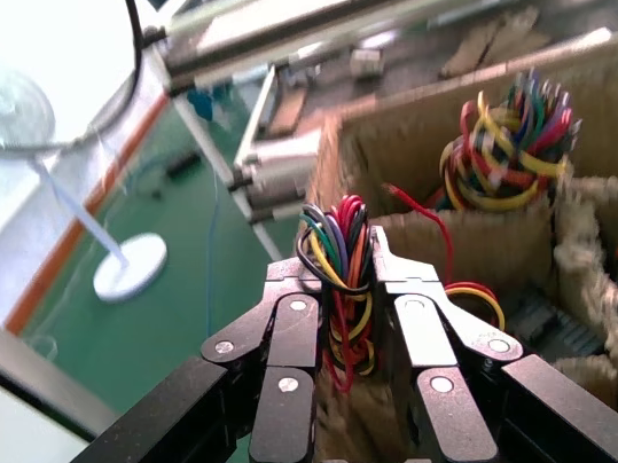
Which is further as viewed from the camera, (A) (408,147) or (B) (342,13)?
(B) (342,13)

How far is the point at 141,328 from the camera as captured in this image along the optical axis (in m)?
1.921

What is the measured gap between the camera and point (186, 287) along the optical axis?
1.980m

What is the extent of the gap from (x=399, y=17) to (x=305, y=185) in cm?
44.9

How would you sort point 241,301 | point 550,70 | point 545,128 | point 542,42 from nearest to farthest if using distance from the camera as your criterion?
point 545,128 → point 550,70 → point 542,42 → point 241,301

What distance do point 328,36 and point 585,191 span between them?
0.833 m

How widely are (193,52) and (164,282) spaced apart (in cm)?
124.1

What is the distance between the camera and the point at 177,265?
212.2cm

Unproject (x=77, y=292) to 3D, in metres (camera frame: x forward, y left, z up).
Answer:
(2.302, 1.072, -0.284)

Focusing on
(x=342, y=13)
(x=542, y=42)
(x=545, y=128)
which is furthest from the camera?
(x=542, y=42)

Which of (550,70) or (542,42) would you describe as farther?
(542,42)

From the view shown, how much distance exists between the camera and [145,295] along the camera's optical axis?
206.5cm

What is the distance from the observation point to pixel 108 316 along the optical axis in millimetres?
2061

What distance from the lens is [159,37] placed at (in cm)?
100.6

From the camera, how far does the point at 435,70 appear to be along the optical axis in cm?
143.0

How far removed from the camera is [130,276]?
2.157 meters

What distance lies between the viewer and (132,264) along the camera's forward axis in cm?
221.6

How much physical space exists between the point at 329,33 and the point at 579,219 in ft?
2.736

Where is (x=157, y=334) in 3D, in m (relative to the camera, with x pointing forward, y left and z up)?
(1.860, 0.566, -0.384)

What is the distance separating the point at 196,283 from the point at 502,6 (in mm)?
1450

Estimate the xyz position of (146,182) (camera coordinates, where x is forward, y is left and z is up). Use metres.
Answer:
(2.822, 0.920, 0.274)

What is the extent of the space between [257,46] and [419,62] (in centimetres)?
68.3
